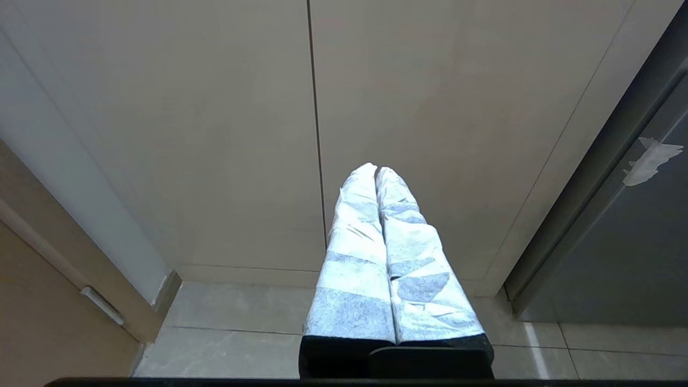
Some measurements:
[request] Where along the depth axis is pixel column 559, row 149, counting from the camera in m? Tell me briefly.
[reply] 0.739 m, roughly.
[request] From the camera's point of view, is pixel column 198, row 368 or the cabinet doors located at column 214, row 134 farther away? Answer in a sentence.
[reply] Pixel column 198, row 368 is the more distant one.
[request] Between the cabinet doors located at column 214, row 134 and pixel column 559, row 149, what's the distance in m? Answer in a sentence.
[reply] It's about 0.734 m.
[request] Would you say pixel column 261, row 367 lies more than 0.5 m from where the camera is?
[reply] Yes
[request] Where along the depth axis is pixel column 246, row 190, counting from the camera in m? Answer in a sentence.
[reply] The camera is 0.858 m from pixel column 246, row 190.
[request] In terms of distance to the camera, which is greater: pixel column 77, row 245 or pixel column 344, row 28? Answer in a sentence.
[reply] Pixel column 77, row 245 is further.
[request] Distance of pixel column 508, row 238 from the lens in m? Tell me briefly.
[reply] About 0.980 m.
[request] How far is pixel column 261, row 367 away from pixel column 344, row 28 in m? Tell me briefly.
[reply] Best guess: 0.945 m.
